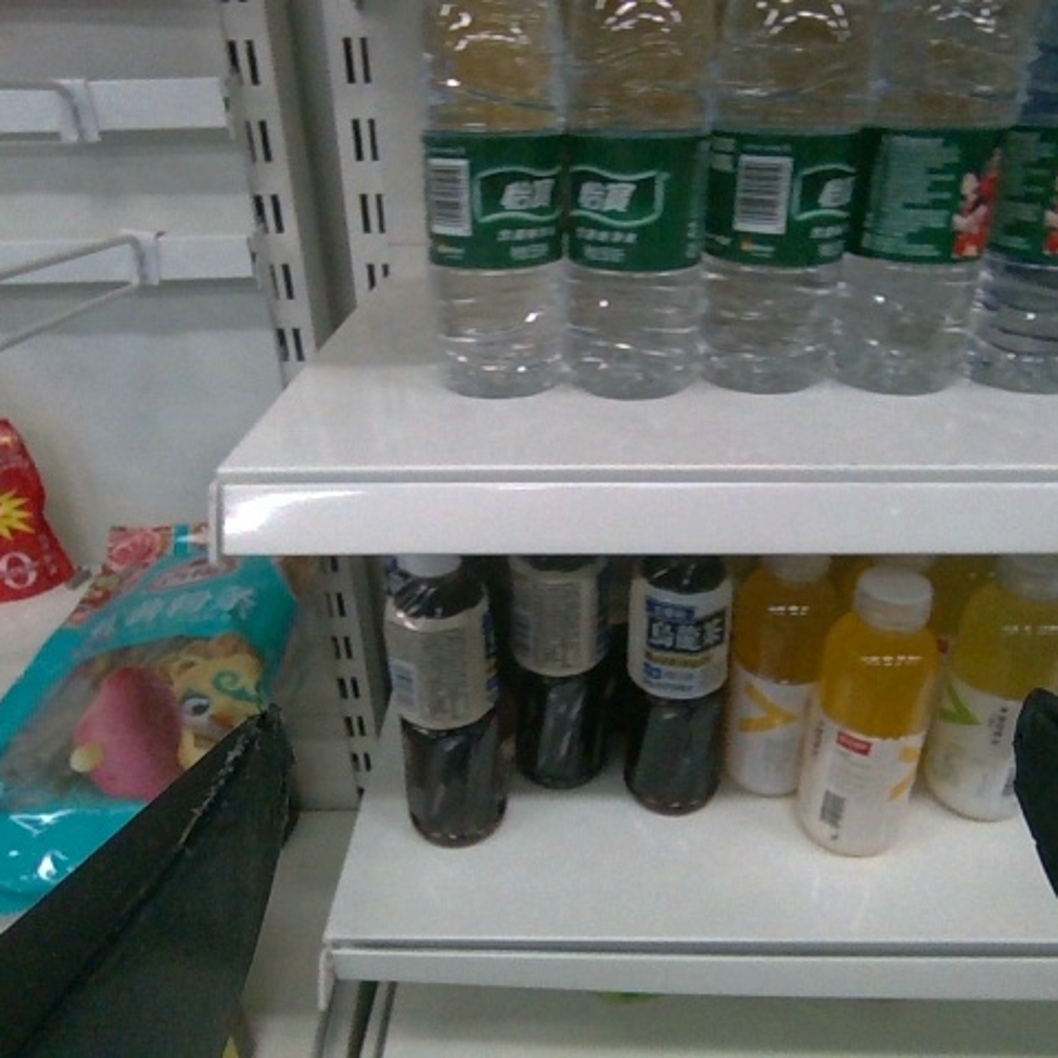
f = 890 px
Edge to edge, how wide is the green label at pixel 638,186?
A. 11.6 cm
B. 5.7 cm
B.
